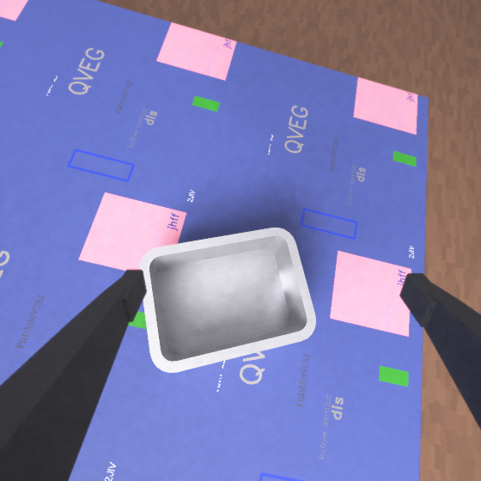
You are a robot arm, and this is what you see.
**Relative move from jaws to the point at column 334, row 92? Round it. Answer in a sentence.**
Expressed in the hand's own frame, the displacement to the point at column 334, row 92 is 9 cm to the right, 5 cm up and 29 cm forward.

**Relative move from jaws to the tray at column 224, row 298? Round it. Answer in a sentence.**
Expressed in the hand's own frame, the displacement to the tray is 3 cm to the left, 10 cm down and 11 cm forward.

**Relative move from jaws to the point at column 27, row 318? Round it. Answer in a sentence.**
Expressed in the hand's own frame, the displacement to the point at column 27, row 318 is 18 cm to the left, 10 cm down and 8 cm forward.

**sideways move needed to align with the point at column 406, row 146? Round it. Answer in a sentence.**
The left/right displacement of the point at column 406, row 146 relative to the tool tip is 16 cm to the right.

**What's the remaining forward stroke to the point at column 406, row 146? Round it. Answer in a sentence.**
For the fingertips to be even with the point at column 406, row 146, the arm must advance 25 cm.

